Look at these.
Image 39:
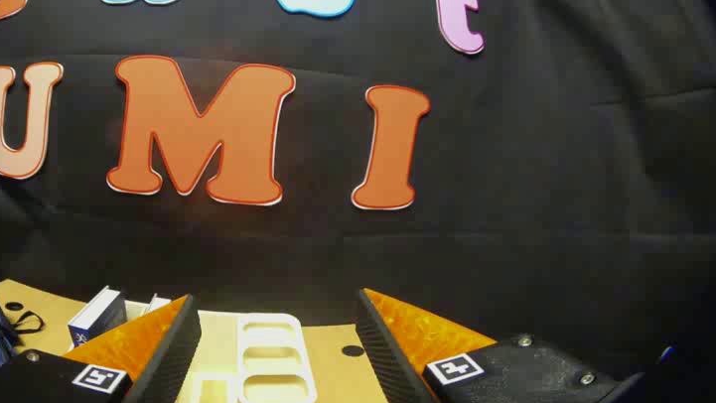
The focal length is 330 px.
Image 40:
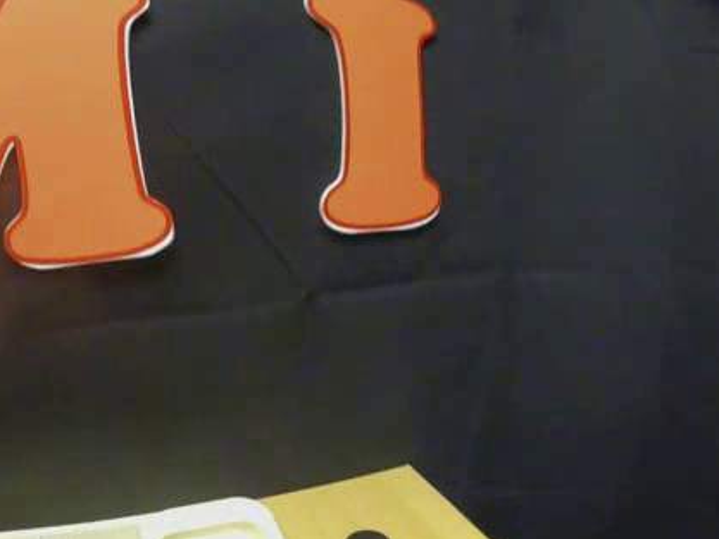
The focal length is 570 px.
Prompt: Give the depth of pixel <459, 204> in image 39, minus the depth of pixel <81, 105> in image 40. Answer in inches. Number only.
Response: 14.4

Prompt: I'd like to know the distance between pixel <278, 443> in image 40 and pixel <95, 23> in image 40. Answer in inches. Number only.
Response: 21.0

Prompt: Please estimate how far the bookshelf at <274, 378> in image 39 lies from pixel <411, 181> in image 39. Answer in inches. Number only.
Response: 20.6

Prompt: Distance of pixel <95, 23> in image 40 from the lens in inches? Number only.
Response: 15.8

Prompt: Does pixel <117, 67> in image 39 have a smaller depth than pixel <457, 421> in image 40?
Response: yes

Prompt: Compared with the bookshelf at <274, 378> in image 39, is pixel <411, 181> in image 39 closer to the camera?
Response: no

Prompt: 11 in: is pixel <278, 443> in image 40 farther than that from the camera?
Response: yes

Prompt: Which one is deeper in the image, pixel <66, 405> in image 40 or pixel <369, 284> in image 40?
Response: pixel <369, 284> in image 40

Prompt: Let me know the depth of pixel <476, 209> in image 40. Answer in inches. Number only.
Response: 25.7

